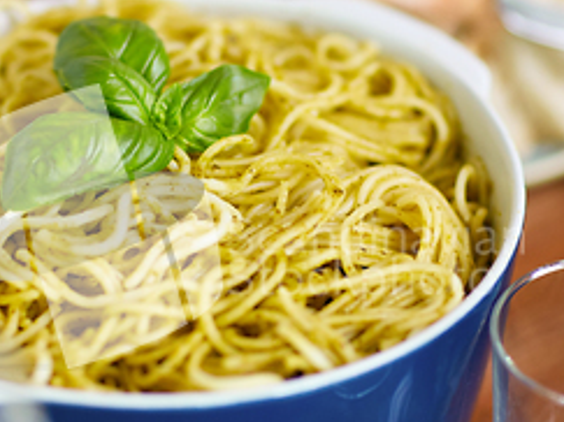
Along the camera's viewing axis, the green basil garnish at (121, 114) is 554 millimetres out.
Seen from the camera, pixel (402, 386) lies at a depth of 496 millimetres.
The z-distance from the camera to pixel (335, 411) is 486 millimetres.
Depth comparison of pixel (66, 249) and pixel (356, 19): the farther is pixel (356, 19).
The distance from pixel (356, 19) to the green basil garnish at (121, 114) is 144 millimetres.
